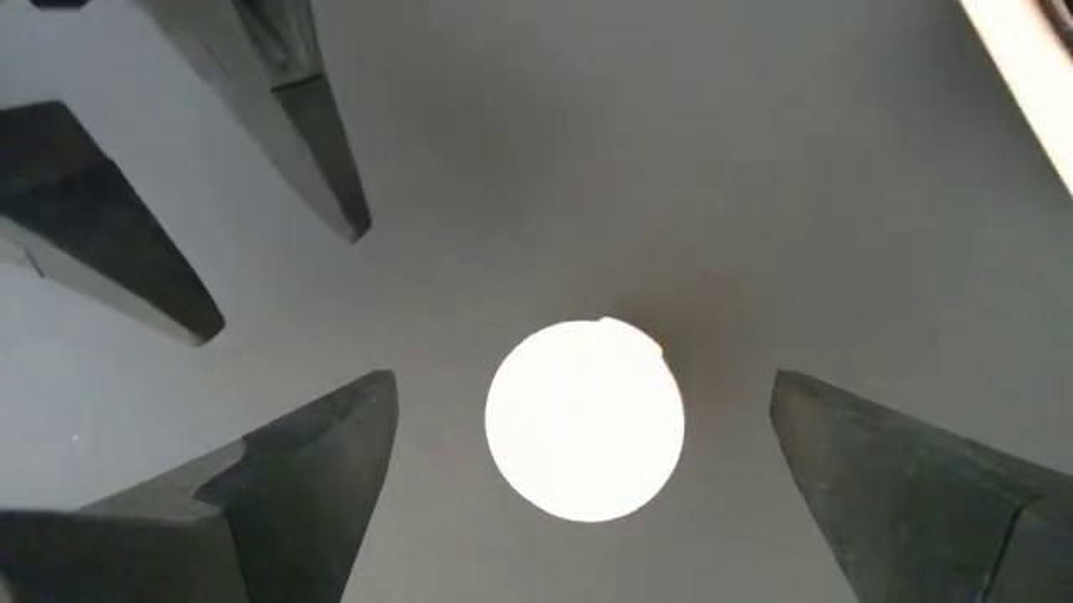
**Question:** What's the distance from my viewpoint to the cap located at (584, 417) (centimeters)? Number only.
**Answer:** 12.4

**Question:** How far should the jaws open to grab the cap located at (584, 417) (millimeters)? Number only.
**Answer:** 47

